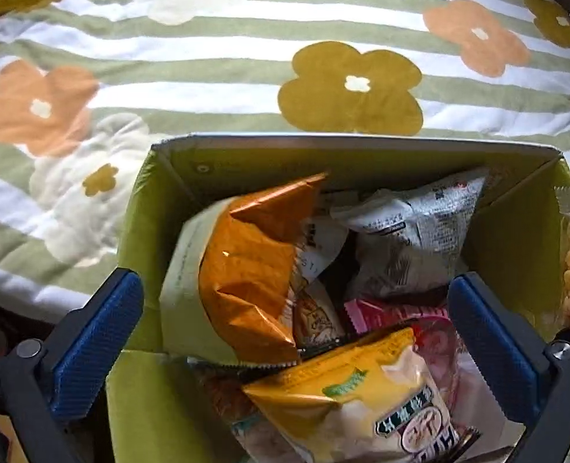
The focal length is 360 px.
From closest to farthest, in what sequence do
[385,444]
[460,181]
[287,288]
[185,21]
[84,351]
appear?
[84,351] < [385,444] < [287,288] < [460,181] < [185,21]

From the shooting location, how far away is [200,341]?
19.5 cm

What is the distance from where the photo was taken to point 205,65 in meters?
0.63

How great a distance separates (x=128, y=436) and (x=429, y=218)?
0.711 feet

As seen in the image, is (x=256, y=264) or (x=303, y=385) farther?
(x=256, y=264)

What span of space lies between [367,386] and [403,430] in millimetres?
30

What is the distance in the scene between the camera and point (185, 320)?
19.6 centimetres

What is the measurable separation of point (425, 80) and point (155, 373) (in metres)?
0.69

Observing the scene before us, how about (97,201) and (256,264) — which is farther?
(97,201)

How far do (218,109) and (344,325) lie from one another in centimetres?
46.7

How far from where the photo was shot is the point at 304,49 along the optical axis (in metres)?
0.65

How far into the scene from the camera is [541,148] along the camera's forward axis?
0.22 meters

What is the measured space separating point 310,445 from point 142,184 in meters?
0.17

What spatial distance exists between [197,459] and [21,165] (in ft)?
1.75

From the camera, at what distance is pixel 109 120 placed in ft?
1.88

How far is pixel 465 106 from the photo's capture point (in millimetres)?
626

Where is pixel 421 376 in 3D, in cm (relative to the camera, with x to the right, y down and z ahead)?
(7.1, 8.1, 17.5)

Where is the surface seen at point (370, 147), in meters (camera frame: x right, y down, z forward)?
(0.053, -0.051, 0.216)

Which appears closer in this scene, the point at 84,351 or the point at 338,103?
the point at 84,351

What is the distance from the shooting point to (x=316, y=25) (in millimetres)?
682

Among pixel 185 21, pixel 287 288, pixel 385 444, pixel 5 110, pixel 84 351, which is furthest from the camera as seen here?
pixel 185 21

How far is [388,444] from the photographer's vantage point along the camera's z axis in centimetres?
14.9

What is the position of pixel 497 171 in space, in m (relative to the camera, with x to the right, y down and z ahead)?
(0.163, -0.040, 0.242)
